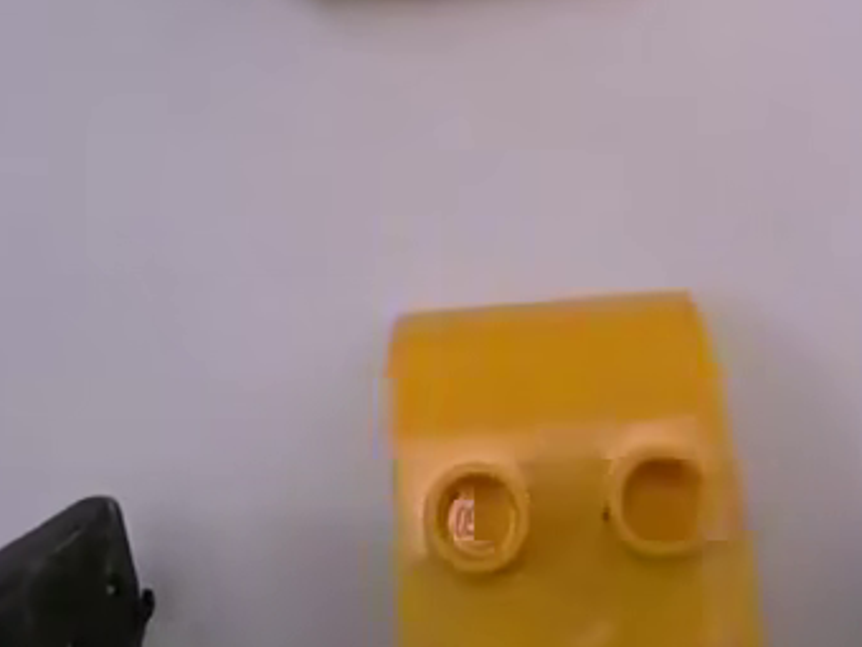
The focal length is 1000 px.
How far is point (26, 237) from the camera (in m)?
0.121
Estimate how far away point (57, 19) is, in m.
0.132
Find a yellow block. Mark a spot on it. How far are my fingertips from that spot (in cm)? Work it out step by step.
Where the fingertips would meet: at (545, 551), depth ≈ 9.5 cm
Yellow block: at (571, 544), depth ≈ 8.4 cm
Forward = object depth - fingertip depth = 8.4 - 9.5 = -1.1 cm
Right of the fingertips ≈ 0.2 cm
Down from the fingertips ≈ -0.5 cm
Straight-line distance = √(forward² + right² + down²) = √((-1.1)² + 0.2² + (-0.5)²) = 1.2 cm
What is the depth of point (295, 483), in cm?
11.0
